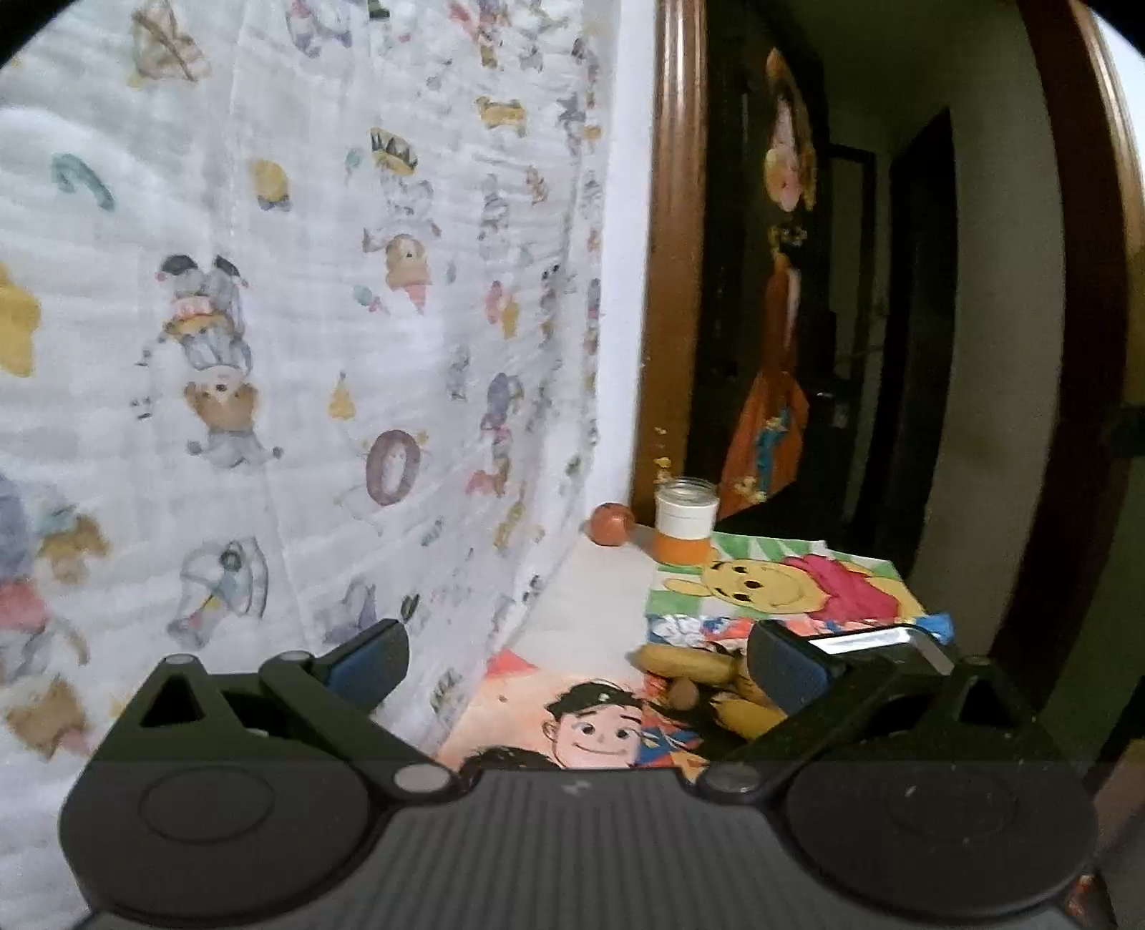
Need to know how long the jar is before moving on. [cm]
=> 12.0 cm
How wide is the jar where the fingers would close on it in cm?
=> 8.1 cm
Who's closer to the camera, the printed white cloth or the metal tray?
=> The printed white cloth
